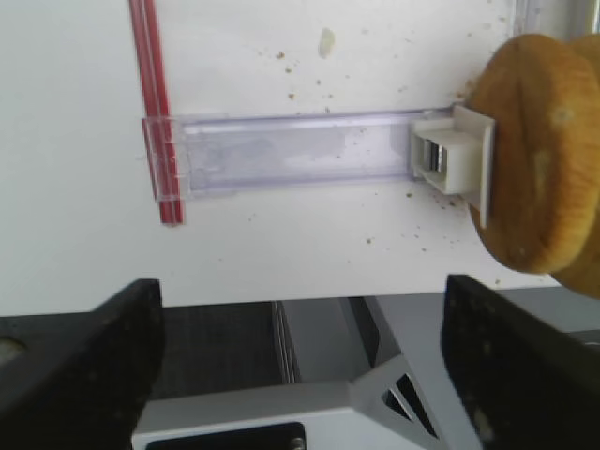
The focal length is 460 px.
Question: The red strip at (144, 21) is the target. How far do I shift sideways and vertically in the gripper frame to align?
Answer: Go 7 centimeters to the left and 7 centimeters up.

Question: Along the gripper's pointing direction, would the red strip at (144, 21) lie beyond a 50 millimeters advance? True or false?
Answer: true

